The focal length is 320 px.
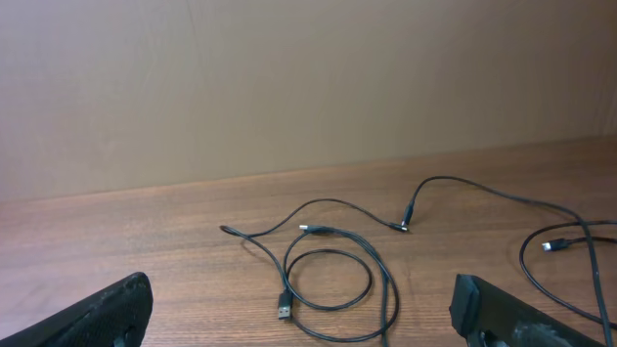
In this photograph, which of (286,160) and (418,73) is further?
(286,160)

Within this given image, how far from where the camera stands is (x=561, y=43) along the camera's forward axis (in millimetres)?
520

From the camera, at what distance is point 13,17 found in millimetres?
538

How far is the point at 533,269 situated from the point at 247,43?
0.514 m

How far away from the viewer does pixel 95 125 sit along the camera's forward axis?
0.622m

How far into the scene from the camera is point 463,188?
485 mm

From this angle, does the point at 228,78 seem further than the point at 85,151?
No

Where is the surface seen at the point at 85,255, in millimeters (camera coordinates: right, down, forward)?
(-335, 123, 470)

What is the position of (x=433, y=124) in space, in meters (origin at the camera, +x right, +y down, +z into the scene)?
(0.234, -0.092, 0.593)

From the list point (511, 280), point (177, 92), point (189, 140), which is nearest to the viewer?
point (511, 280)

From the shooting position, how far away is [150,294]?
9.4 cm

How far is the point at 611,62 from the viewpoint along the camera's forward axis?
0.530 m

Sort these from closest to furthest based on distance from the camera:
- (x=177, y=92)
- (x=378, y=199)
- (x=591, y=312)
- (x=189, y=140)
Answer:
(x=591, y=312) < (x=378, y=199) < (x=177, y=92) < (x=189, y=140)

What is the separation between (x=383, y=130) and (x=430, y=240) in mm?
269

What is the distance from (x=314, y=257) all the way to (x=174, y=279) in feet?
0.581

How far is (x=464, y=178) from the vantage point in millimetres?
513

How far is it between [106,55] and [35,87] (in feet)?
0.542

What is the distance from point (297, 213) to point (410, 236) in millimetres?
171

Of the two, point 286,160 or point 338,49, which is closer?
point 338,49

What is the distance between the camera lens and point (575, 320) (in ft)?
0.884

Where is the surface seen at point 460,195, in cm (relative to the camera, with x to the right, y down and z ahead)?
(22.5, 3.2, 47.0)

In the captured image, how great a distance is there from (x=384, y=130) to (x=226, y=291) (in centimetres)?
40.2

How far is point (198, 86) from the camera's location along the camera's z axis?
1.901 ft
